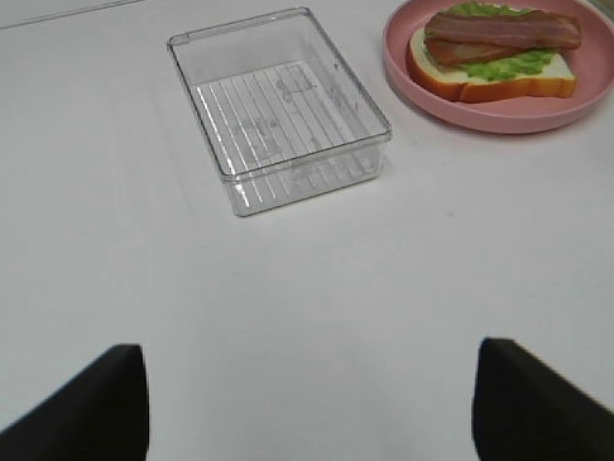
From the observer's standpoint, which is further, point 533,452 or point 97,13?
point 97,13

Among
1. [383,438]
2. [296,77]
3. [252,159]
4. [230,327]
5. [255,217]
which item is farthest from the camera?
[296,77]

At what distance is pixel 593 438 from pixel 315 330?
33.1 centimetres

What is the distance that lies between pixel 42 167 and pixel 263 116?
0.618 feet

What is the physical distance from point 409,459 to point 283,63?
1.266ft

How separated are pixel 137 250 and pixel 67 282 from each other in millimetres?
51

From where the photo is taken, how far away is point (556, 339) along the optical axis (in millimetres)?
402

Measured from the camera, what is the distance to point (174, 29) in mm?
640

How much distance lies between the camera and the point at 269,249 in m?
0.455

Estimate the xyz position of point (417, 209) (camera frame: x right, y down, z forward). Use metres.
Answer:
(0.085, -0.016, 0.476)

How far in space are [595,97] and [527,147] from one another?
6.6cm

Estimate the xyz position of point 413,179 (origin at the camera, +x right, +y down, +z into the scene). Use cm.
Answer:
(8.5, -4.0, 49.6)

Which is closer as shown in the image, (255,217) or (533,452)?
(533,452)

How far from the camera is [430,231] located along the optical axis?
1.513ft

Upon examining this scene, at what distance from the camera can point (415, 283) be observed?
432mm

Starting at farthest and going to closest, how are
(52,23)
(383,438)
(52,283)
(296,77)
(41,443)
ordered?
(52,23) > (296,77) > (52,283) > (383,438) > (41,443)

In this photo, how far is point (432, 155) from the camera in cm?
51.3

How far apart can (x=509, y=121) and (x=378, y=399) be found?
25.9 cm

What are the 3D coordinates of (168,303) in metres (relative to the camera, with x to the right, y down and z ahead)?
(-0.094, 0.050, 0.426)

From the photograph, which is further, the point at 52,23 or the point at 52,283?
the point at 52,23

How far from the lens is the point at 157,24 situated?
64.8 cm

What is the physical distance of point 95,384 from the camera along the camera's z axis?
0.098 m

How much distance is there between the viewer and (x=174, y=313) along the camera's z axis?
0.421 meters
